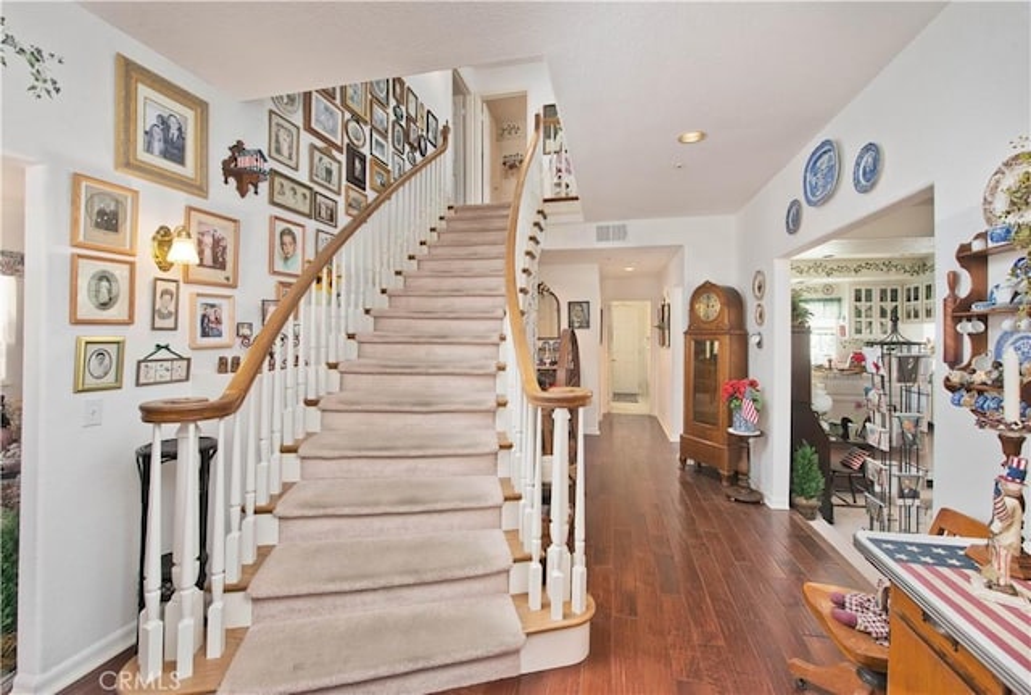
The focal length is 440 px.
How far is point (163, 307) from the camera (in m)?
2.113
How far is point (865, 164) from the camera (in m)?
2.273
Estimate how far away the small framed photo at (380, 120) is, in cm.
402.3
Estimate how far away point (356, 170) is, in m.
3.670
